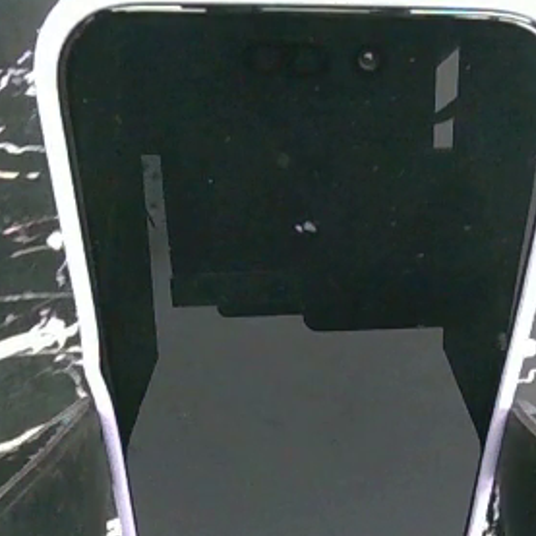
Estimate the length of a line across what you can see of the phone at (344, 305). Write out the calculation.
Real span ≈ 7.4 cm
Edges: (76, 305), (533, 305)
Apparent span = 533 - 76 = 457 px
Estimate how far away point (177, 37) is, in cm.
9.7
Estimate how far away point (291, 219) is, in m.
0.11
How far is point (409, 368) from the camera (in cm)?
13.2
